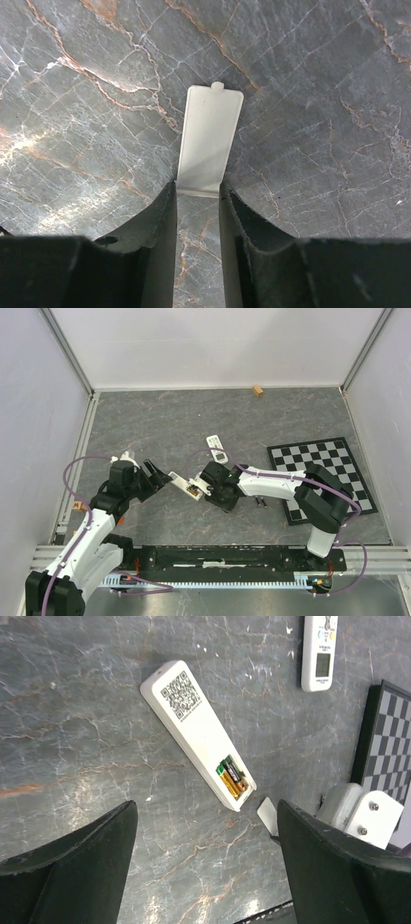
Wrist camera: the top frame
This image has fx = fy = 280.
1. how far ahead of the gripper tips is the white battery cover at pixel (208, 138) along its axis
Around 0.3 in.
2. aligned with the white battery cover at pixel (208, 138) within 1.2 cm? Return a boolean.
False
